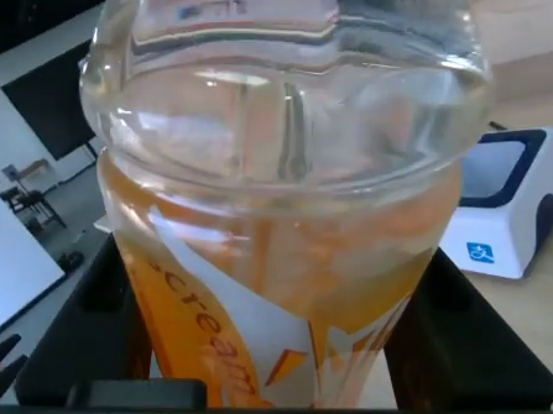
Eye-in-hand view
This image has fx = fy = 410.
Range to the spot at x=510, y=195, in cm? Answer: approximately 30.7 cm
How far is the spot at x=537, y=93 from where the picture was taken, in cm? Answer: approximately 54.2 cm
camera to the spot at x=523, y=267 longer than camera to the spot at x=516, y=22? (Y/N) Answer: N
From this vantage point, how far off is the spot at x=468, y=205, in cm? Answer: approximately 32.4 cm
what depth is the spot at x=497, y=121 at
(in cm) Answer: approximately 53.3 cm
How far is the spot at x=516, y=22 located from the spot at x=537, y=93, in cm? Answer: approximately 14.5 cm
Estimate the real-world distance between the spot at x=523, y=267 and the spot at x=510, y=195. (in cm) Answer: approximately 5.2 cm
